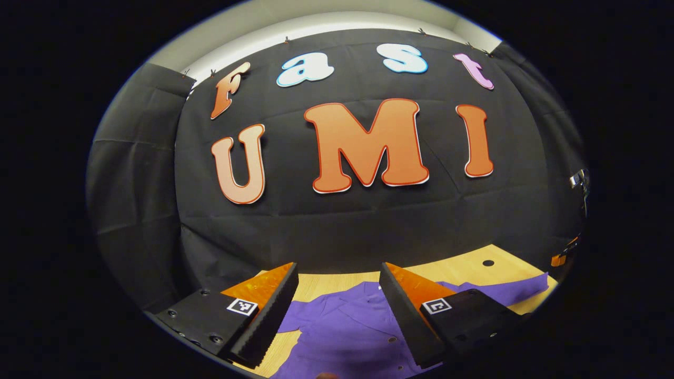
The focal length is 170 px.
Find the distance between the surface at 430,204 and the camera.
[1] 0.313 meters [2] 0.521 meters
2

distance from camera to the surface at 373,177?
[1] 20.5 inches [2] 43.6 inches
1

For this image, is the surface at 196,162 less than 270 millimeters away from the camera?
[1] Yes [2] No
2

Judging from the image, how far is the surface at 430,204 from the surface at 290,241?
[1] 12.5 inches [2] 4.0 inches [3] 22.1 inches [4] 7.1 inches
3

